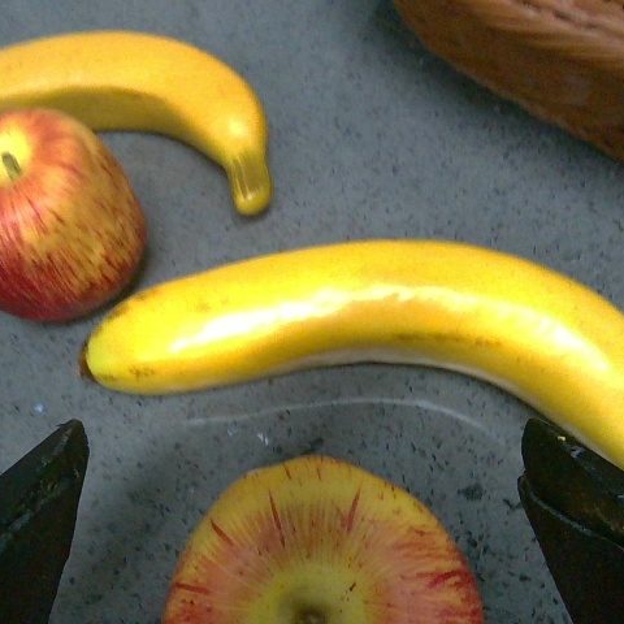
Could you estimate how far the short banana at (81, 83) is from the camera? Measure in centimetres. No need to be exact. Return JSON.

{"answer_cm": 22}

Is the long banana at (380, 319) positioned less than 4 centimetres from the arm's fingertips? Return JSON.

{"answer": false}

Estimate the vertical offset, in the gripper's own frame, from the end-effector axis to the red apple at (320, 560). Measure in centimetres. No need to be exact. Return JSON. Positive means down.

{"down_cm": 2}

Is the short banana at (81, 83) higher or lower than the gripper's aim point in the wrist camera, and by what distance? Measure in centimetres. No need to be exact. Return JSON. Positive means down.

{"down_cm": -5}

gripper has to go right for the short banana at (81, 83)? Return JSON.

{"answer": false}

